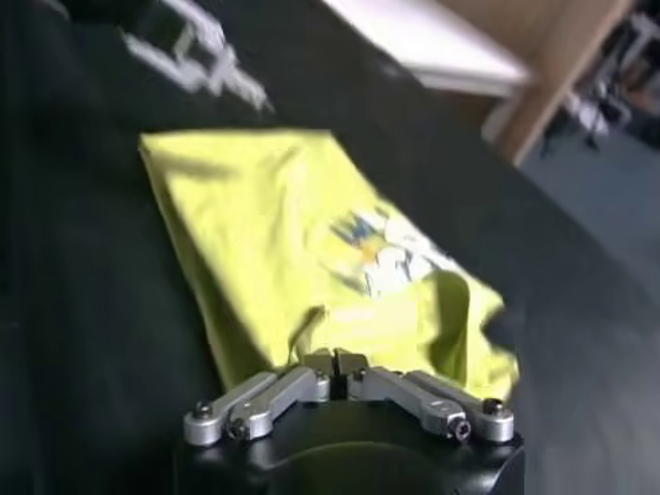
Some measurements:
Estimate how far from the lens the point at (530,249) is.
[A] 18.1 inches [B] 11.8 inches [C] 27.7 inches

A

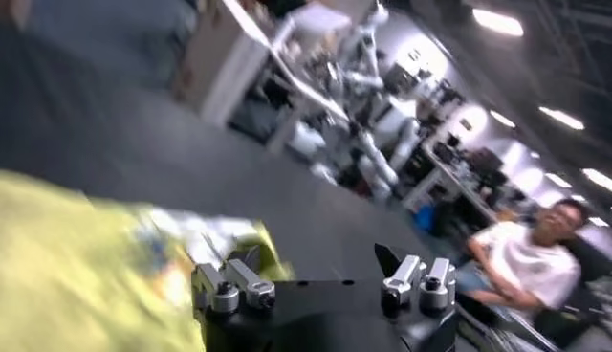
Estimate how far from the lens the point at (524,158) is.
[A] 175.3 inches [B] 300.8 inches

A

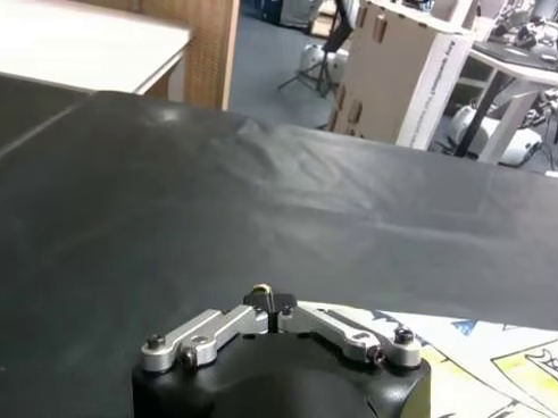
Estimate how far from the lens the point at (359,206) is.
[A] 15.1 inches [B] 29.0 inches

A

